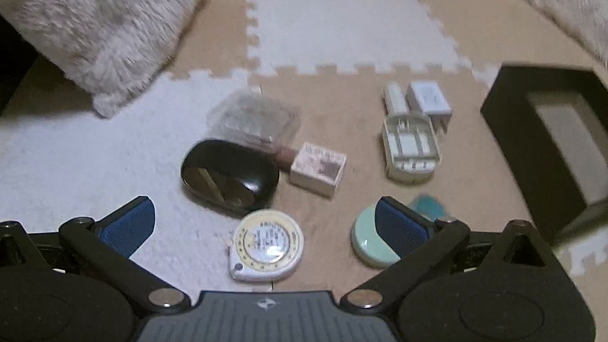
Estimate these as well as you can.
Q1. Versus the mint-green round case @ [365, 236], is the printed dial further right or further left in the image?
A1. Left

Q2. Looking at the picture, would you say the mint-green round case @ [365, 236] is left or right of the glossy black oval case @ [228, 178]?
A2. Right

Q3. If we moved the white plug adapters instead of the camera, which way sideways would it need to go to be horizontally centred in the photo?
A3. Left

Q4. Going by the photo, to move the small printed cardboard box @ [318, 169] to where the white plug adapters is, would you go right or left?
A4. Right

Q5. Considering only the image's vertical axis, to reach the mint-green round case @ [365, 236], which way does the white plug adapters need to move?
A5. Down

